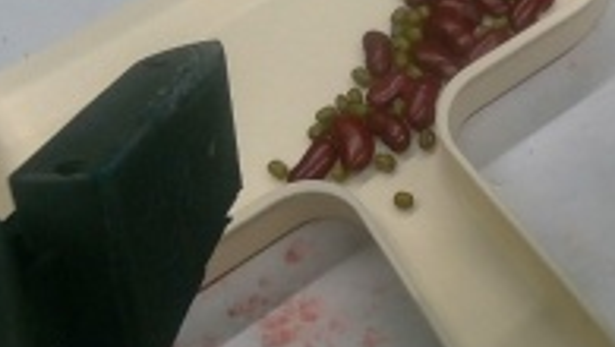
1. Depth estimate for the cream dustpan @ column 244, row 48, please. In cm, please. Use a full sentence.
The picture puts the cream dustpan @ column 244, row 48 at a depth of 20.0 centimeters.
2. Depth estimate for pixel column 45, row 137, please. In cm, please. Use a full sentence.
The picture puts pixel column 45, row 137 at a depth of 20.9 centimeters.
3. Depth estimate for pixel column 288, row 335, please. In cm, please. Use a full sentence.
The picture puts pixel column 288, row 335 at a depth of 15.7 centimeters.
